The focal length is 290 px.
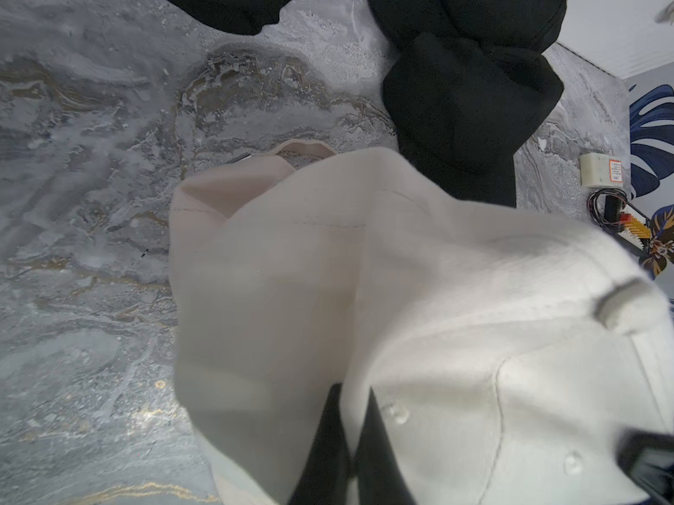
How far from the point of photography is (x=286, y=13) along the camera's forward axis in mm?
234

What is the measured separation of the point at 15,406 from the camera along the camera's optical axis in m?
0.17

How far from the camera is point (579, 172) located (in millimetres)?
431

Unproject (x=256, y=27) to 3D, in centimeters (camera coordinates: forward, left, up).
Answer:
(21.1, 6.0, 15.7)

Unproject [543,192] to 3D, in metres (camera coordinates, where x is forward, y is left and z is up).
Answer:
(0.390, -0.296, 0.081)

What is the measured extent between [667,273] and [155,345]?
815 mm

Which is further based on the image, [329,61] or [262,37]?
[329,61]

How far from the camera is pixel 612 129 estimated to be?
0.48 m

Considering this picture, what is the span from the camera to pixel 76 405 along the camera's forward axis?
0.18 metres

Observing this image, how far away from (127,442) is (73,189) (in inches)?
5.97

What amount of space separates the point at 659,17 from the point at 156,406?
0.66 meters

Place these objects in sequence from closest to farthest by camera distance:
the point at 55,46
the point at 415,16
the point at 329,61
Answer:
the point at 55,46
the point at 329,61
the point at 415,16

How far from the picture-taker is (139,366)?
198 mm

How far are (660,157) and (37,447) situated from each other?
92.3 cm

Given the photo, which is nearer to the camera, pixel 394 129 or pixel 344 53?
pixel 344 53

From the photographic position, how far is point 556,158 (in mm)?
403

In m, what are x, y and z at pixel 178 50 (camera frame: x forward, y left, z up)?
(0.203, 0.111, 0.134)

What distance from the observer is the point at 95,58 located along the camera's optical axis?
0.18 meters

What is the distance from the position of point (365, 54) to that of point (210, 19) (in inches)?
5.27

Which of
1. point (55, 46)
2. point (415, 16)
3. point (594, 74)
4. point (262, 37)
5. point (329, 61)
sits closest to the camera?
point (55, 46)

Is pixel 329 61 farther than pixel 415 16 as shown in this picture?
No

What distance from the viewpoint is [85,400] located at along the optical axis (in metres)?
0.19

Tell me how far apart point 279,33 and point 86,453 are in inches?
11.95
